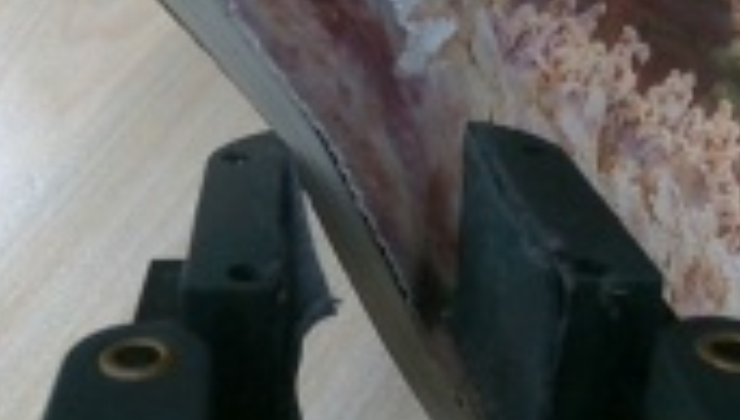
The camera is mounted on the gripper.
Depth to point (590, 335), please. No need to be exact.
78mm
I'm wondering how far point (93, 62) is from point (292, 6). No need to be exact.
129mm
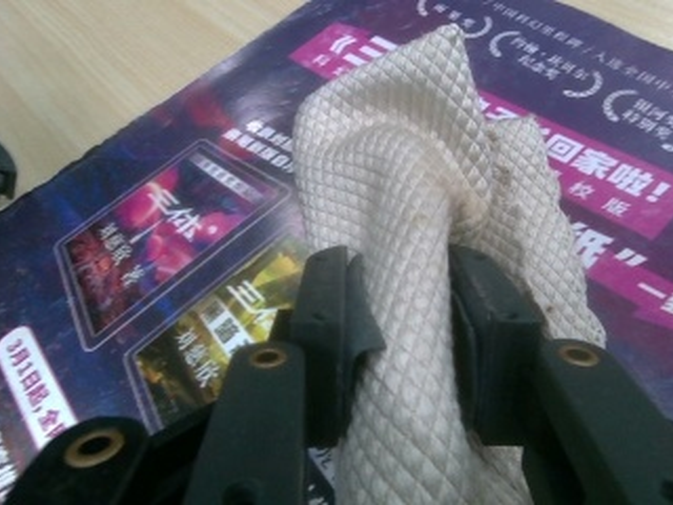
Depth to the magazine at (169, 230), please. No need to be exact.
138mm
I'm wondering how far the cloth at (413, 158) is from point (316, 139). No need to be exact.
27mm
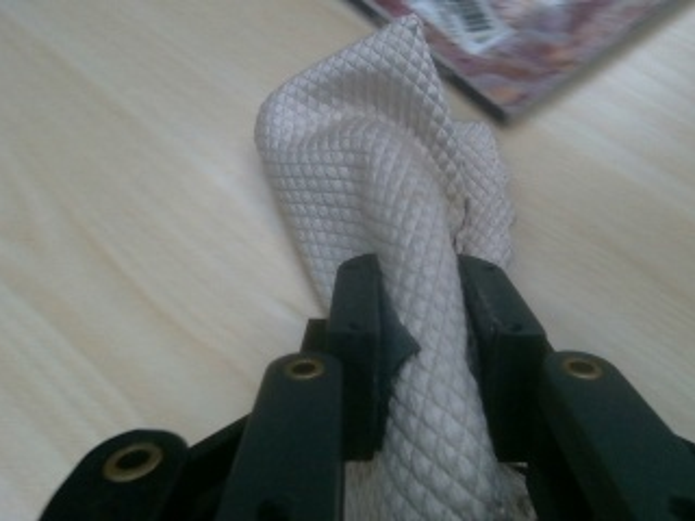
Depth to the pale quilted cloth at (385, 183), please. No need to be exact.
94mm
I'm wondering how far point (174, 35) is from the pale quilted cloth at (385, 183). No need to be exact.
114mm
